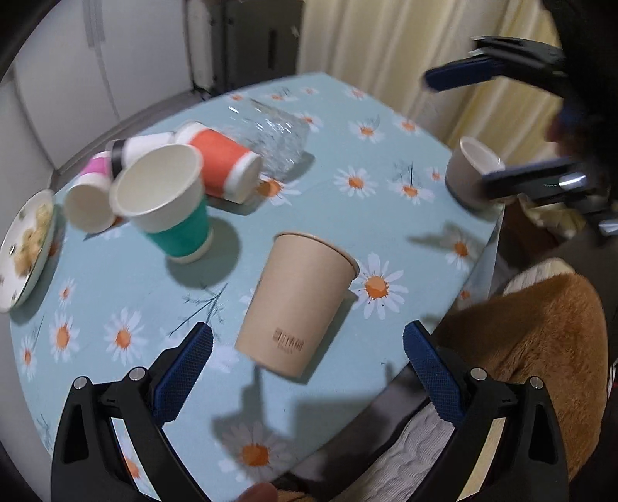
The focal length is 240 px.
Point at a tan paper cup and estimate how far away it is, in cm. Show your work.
Position in the image: (297, 305)
Edge pixels: (258, 364), (324, 241)
Apparent size = √((324 - 258)² + (364 - 241)²) = 140 px
True size ≈ 8.9 cm
Distance = focal length × true size / apparent size = 240 × 8.9 / 140 = 15.3 cm
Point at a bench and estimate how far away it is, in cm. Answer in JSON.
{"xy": [386, 216], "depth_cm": 26.3}
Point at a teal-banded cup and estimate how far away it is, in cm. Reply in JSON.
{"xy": [166, 209], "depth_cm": 13.4}
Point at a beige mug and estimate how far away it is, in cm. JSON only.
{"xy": [471, 170], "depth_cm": 24.3}
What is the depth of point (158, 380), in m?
0.06
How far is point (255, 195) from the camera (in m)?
0.25
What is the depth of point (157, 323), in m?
0.18
